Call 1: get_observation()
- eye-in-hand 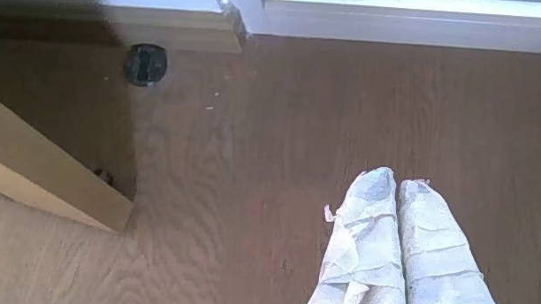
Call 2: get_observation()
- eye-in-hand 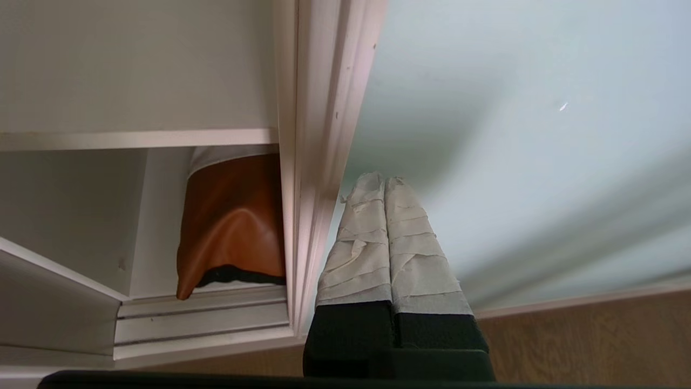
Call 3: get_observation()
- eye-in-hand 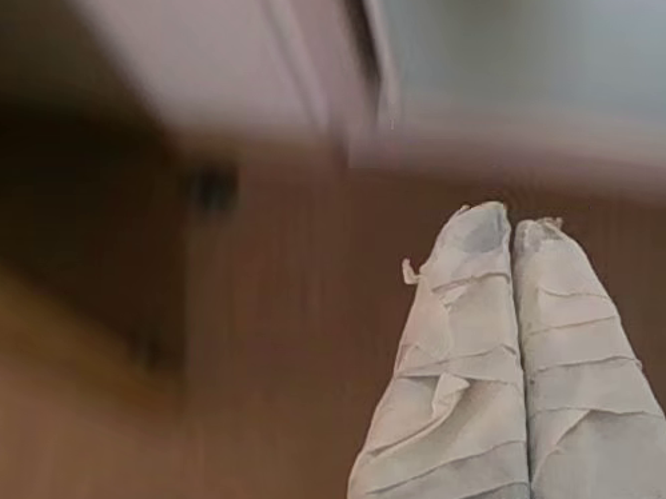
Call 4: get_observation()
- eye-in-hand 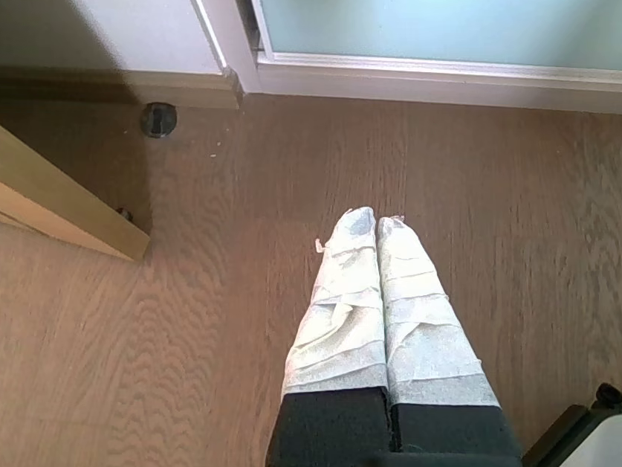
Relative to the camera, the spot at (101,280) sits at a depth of 29.9 inches.
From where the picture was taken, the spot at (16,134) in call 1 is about 20.6 inches away.
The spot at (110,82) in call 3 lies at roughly 32.8 inches from the camera.
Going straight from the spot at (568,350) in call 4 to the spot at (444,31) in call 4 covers 19.2 inches.
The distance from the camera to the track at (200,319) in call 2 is 24.2 inches.
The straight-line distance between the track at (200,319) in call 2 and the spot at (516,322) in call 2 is 25.7 inches.
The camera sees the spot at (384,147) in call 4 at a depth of 31.2 inches.
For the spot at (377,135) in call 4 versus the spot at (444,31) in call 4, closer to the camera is the spot at (444,31) in call 4.
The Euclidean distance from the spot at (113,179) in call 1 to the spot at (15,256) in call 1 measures 6.3 inches.
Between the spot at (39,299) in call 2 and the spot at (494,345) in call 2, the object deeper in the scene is the spot at (494,345) in call 2.
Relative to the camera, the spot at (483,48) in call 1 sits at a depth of 31.4 inches.
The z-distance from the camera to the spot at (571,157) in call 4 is 30.1 inches.
